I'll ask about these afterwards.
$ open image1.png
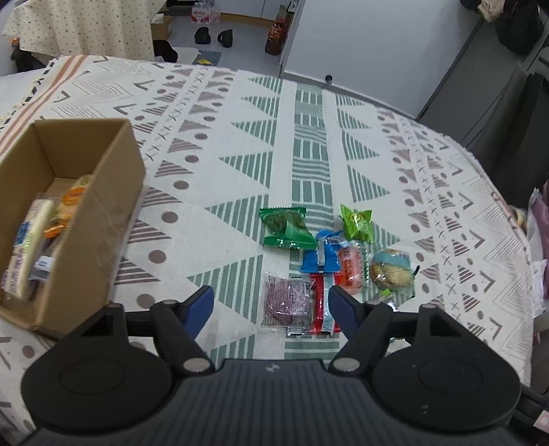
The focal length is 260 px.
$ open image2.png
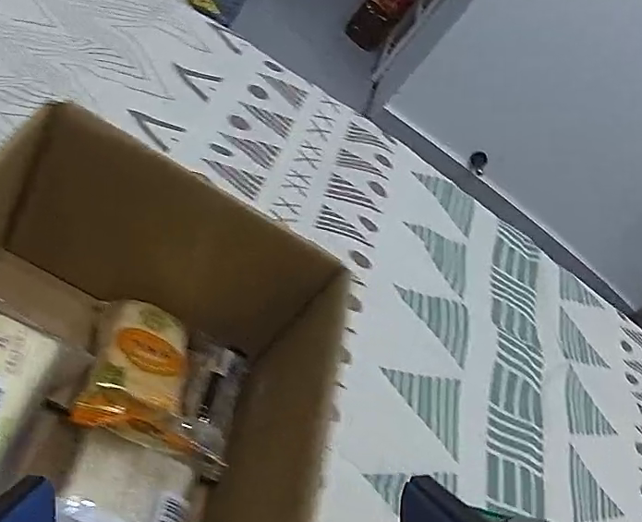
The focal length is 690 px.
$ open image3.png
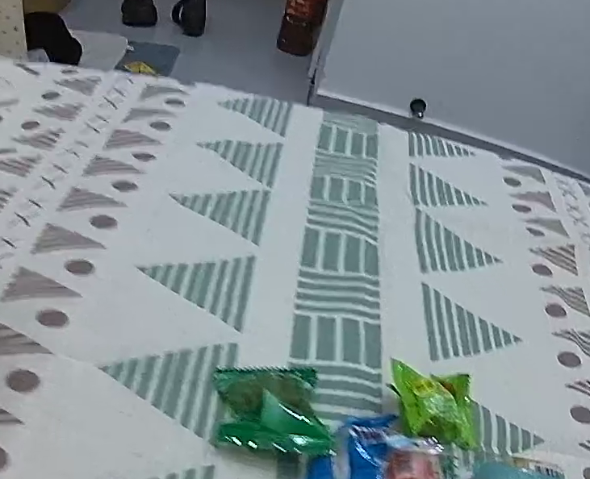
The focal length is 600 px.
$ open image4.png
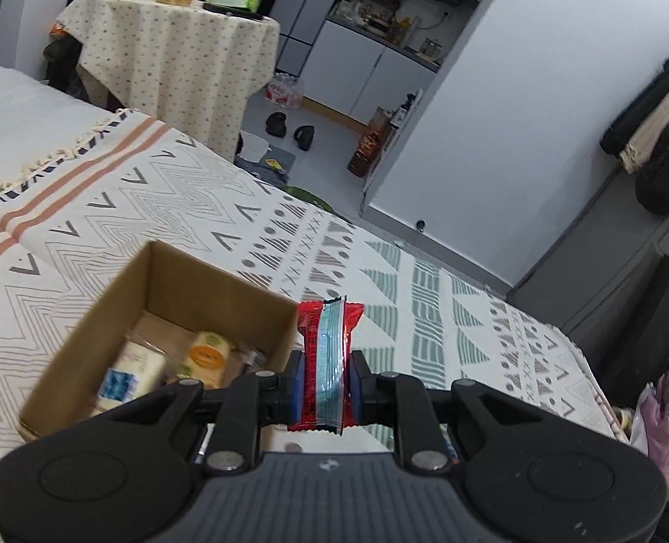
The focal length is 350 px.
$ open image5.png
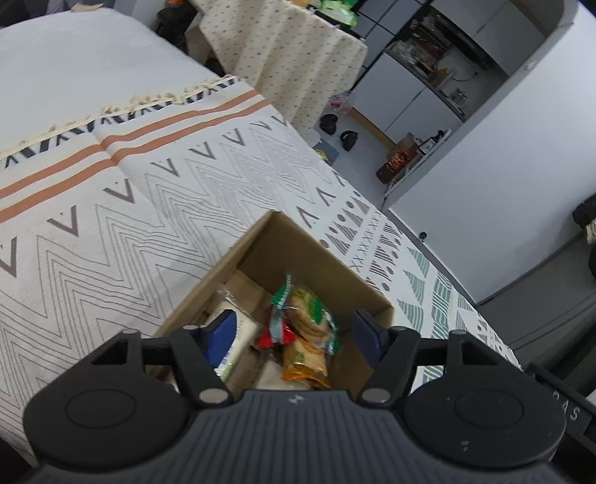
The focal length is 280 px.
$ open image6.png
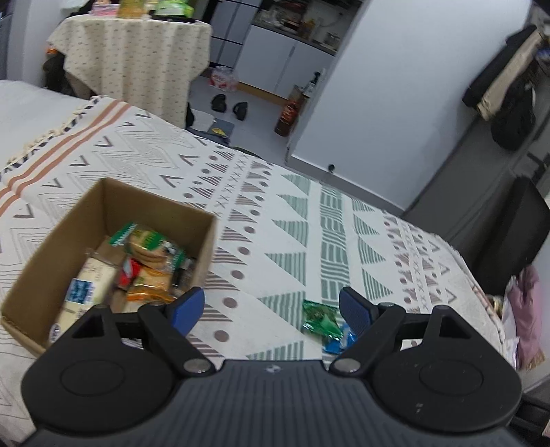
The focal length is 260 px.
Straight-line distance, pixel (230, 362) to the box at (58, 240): 9.4 inches.
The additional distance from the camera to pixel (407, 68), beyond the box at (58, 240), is 34.4 inches.
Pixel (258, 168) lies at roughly 22.1 inches from the camera.
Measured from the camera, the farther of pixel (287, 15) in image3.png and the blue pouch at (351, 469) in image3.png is pixel (287, 15) in image3.png.
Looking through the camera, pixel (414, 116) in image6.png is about 48.8 inches away.
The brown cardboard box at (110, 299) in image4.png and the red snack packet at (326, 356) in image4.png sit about 8.0 inches from each other.
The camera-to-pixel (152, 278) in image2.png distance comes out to 12.7 inches.
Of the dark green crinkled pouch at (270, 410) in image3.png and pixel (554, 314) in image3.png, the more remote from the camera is pixel (554, 314) in image3.png.
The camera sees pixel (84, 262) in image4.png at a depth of 13.3 inches.
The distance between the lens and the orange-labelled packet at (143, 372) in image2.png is 10.6 inches.
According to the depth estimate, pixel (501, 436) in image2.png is 18.6 inches from the camera.
